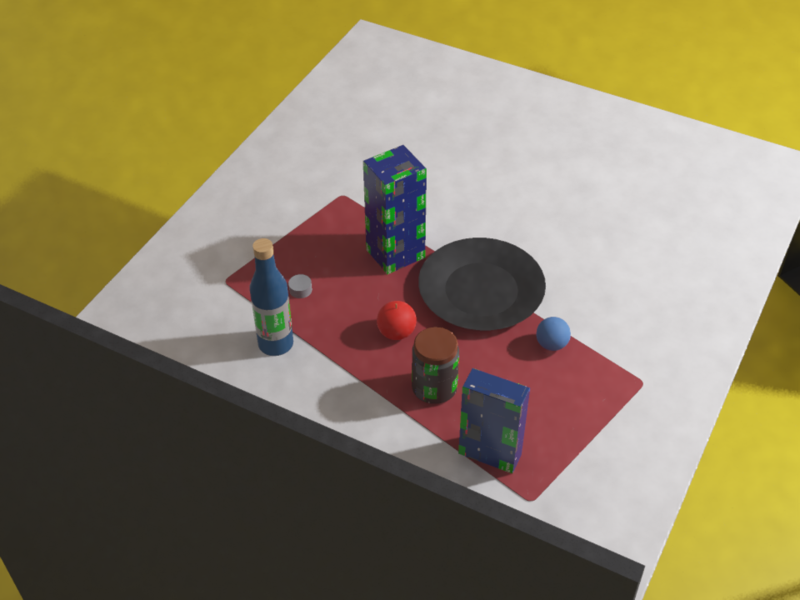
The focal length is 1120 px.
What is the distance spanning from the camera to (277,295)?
1.770 metres

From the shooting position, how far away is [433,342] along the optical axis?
1739 mm

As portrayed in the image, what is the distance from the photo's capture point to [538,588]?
3.775 ft

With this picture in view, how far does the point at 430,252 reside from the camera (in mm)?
2030

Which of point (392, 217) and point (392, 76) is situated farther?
point (392, 76)

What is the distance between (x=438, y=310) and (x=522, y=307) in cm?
14.5

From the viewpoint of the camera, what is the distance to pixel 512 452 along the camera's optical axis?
167.2 centimetres

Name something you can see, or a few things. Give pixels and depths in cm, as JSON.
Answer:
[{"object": "bottle", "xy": [270, 302], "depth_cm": 177.4}, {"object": "jar", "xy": [435, 365], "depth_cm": 172.8}]

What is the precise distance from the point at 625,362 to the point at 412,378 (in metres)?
0.361

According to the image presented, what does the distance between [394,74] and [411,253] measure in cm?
56.6

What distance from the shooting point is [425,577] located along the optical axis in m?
1.255

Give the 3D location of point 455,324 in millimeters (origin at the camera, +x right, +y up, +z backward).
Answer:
(93, -41, -1885)

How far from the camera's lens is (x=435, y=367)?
1728mm

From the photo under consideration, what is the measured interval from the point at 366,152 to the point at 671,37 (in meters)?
1.898

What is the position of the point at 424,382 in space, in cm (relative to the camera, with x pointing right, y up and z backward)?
(3.9, -13.0, -175.9)

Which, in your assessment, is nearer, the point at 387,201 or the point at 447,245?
the point at 387,201

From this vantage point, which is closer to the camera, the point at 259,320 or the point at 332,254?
the point at 259,320

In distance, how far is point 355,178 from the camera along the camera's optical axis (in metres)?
2.168
